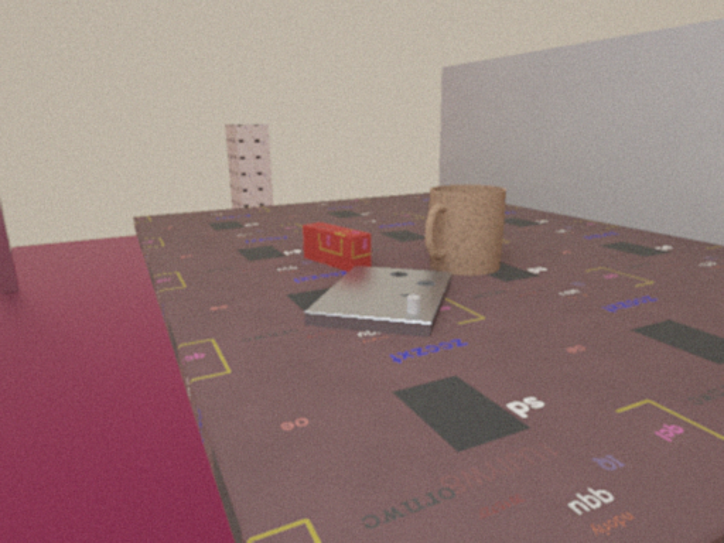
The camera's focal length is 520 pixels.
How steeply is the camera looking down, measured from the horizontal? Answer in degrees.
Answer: 16 degrees
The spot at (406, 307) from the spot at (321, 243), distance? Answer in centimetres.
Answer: 22.3 cm
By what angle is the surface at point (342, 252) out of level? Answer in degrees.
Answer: 90 degrees
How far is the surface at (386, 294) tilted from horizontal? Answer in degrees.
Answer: 0 degrees
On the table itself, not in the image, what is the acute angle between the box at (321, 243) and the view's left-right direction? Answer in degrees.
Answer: 50 degrees
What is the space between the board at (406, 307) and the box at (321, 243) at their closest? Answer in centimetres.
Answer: 1.2 cm
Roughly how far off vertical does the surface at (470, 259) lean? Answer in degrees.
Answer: 3 degrees
